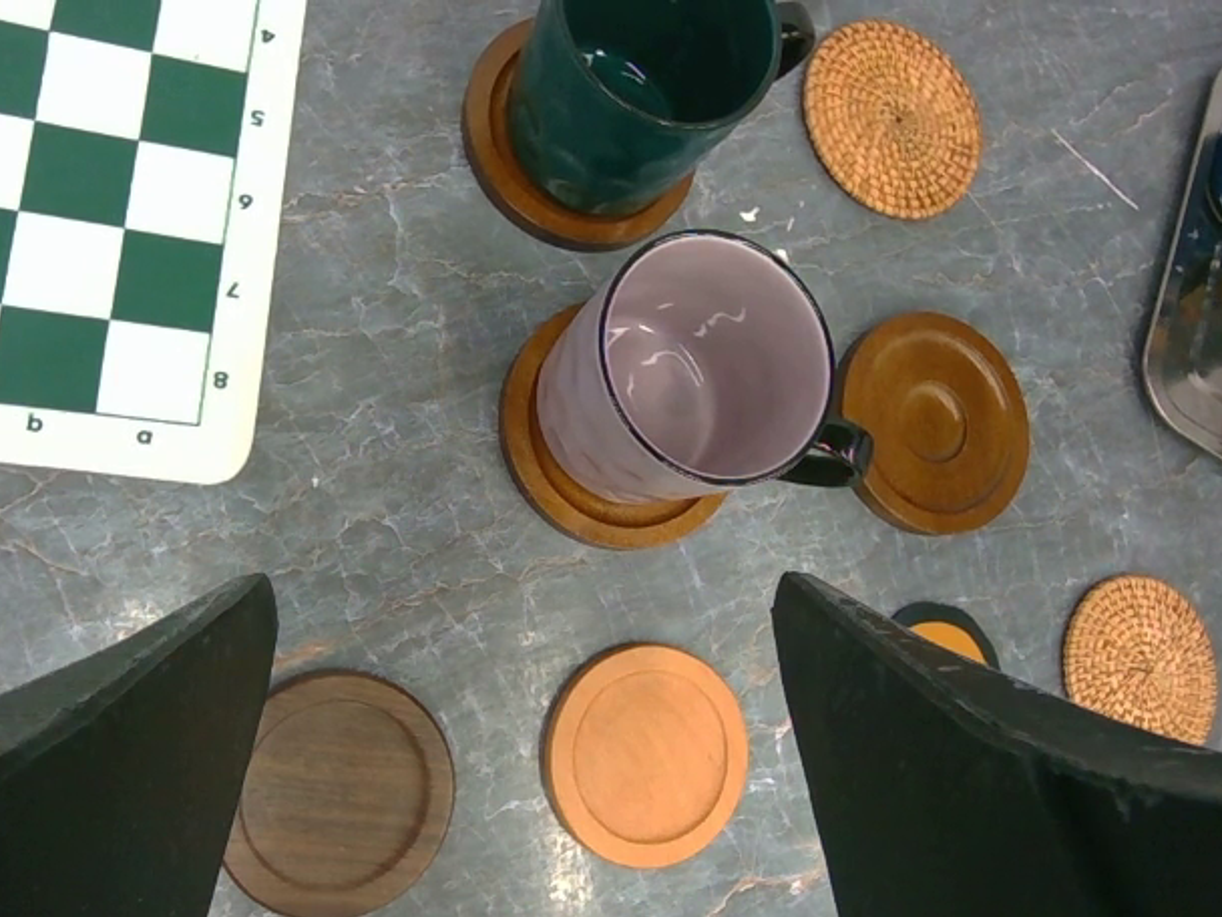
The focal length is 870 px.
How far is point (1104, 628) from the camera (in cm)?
43.9
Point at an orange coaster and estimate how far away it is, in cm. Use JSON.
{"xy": [648, 724], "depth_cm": 36.1}
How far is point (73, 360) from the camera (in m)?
0.322
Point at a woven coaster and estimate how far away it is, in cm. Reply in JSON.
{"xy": [891, 101], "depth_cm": 44.6}
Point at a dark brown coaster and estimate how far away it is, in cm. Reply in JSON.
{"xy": [581, 232], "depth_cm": 37.9}
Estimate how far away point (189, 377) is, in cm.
33.3
